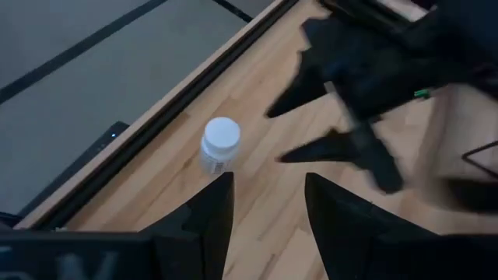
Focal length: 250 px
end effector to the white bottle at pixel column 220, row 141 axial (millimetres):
189
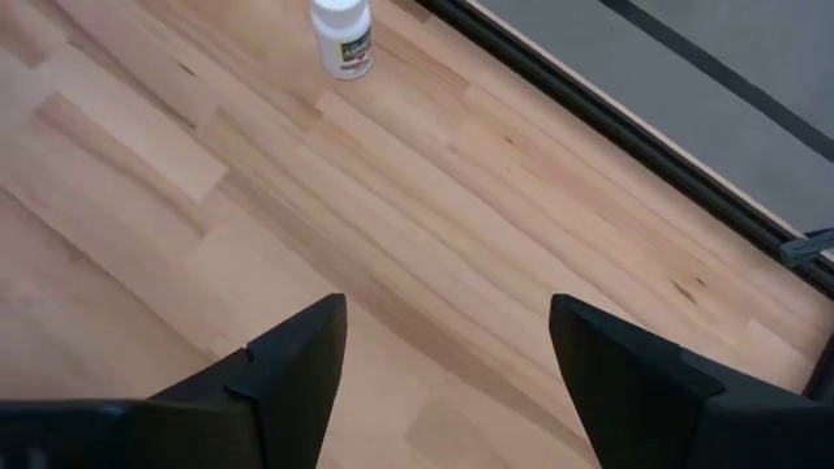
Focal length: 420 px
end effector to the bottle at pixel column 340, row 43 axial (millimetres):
298
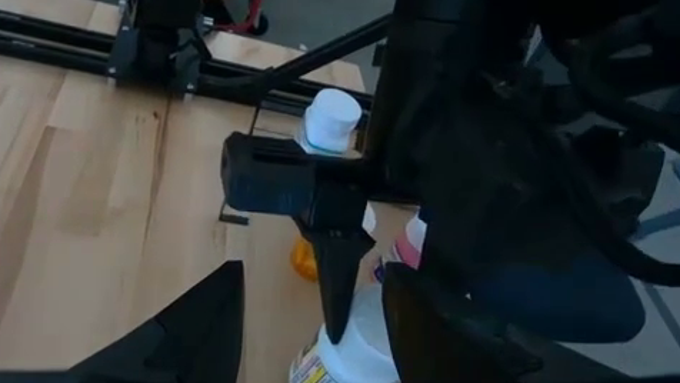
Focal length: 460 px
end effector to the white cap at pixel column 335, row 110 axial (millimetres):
290
